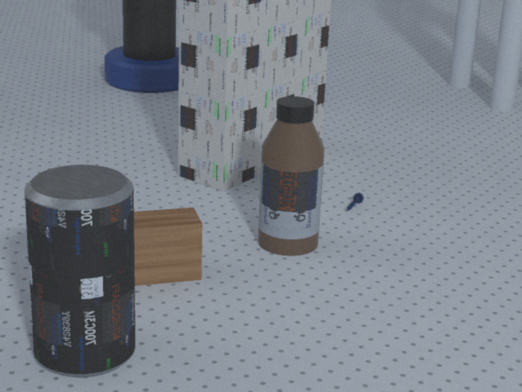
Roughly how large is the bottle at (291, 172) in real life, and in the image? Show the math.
Real size ≈ 12.8 cm
Edges: (286, 255), (296, 96)
Apparent size = √((296 - 286)² + (255 - 96)²) = 159 px
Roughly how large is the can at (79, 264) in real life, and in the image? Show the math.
Real size ≈ 13.3 cm
Edges: (78, 165), (82, 376)
Apparent size = √((82 - 78)² + (376 - 165)²) = 211 px
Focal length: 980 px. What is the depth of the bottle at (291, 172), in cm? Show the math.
Depth = focal length × real size / apparent size = 980 × 12.8 / 159 = 78.9 cm
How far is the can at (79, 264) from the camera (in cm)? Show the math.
Depth = focal length × real size / apparent size = 980 × 13.3 / 211 = 61.8 cm
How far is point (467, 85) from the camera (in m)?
1.275
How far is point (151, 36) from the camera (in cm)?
119.3
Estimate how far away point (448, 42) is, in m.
1.512
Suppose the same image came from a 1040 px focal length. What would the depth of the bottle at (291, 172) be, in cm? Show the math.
Depth = focal length × real size / apparent size = 1040 × 12.8 / 159 = 83.7 cm
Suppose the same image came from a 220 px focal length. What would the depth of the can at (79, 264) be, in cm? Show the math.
Depth = focal length × real size / apparent size = 220 × 13.3 / 211 = 13.9 cm
